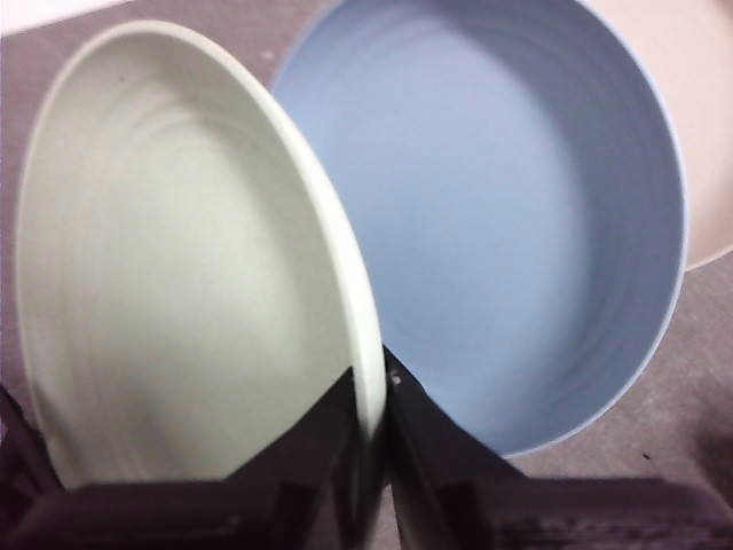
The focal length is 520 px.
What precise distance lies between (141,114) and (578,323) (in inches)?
6.45

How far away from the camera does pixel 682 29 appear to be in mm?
291

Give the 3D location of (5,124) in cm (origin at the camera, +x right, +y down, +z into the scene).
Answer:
(-26.3, -10.8, 36.9)

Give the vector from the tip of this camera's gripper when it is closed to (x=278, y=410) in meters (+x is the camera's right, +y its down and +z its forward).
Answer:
(-0.029, 0.014, 0.024)

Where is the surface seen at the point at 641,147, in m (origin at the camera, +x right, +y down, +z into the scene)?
(0.083, -0.040, 0.162)

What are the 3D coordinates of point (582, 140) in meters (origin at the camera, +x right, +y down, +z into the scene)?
(0.071, -0.047, 0.180)

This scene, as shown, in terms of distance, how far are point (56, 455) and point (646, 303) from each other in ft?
0.739

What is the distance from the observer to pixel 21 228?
0.685ft

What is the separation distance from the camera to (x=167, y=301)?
0.608 ft

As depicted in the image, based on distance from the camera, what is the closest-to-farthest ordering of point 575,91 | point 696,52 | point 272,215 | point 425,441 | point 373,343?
point 425,441 → point 373,343 → point 272,215 → point 575,91 → point 696,52

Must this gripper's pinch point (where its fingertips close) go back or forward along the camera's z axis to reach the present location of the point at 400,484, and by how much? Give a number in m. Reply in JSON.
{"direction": "back", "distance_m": 0.037}

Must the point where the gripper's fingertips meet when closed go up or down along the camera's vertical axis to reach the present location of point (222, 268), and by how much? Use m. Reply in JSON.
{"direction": "up", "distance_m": 0.029}

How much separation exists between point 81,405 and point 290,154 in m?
0.160

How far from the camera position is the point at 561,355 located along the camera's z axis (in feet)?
0.636

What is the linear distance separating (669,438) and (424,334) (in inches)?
6.72

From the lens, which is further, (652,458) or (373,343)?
(652,458)

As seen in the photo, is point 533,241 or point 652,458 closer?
point 533,241

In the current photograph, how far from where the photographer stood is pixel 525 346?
20.7cm

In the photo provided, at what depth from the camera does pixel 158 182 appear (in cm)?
17.4

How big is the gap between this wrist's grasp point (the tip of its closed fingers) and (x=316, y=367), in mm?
19

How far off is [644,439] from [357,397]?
0.862 ft

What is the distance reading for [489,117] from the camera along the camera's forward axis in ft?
0.680

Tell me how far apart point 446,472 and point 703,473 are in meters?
0.288

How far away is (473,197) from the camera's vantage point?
219 mm

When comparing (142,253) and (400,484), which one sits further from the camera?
(142,253)

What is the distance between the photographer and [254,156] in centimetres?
14.1

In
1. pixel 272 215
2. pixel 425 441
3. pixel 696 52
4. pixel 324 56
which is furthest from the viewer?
pixel 696 52
